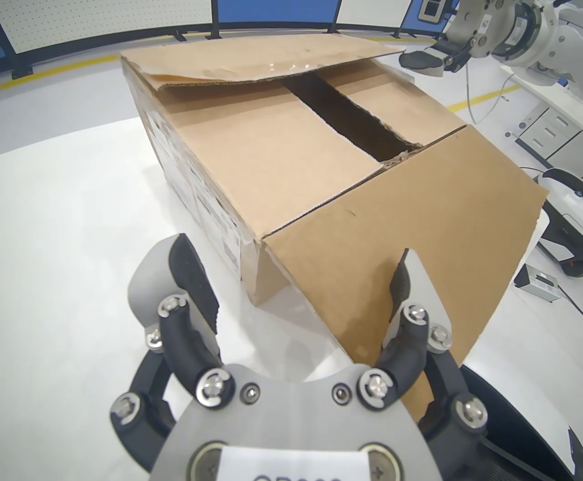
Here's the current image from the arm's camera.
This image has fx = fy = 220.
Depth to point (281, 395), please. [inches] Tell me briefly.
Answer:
Roughly 2.2 in.
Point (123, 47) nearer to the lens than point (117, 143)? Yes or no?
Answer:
No
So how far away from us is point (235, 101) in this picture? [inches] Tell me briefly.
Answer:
About 7.0 in from the camera.
